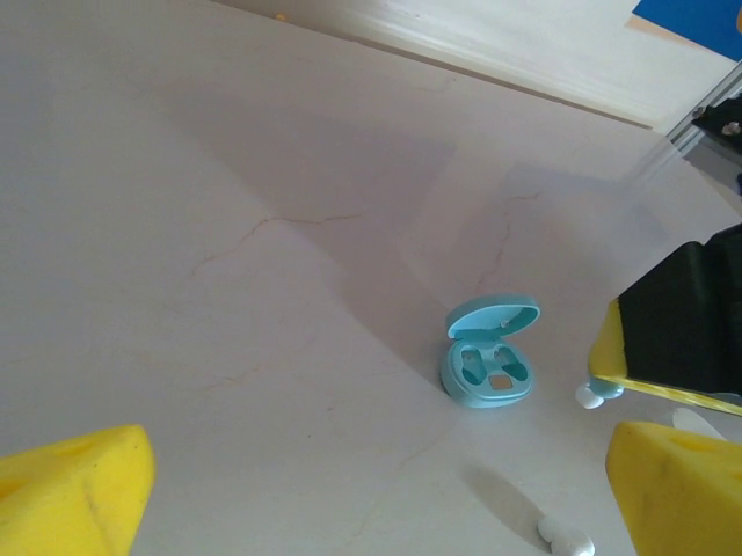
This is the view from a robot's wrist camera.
In the gripper frame, what is the left/right and up/down move toward the earbud near <560, 535>? I need it in m.
=> 0.092 right, then 0.141 down
sideways move needed to align with the light blue charging case near <485, 371>? I need it in m.
=> 0.062 right
Looking down the gripper's axis, how far ahead of the tips is the earbud near <560, 535>? I need it in m. Digits only.
=> 0.078
How far does the hand need to go straight ahead to be even with the light blue charging case near <485, 371>? I need it in m. Digits only.
=> 0.143
